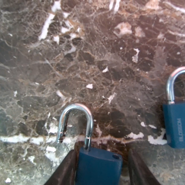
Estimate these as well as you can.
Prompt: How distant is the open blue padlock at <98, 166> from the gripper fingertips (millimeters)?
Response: about 12 mm

